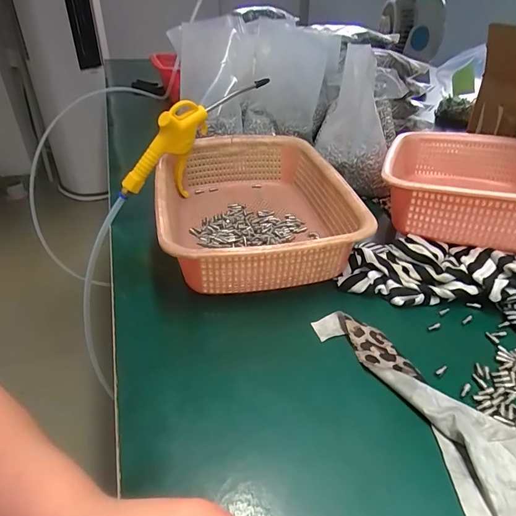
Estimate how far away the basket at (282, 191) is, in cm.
47.7
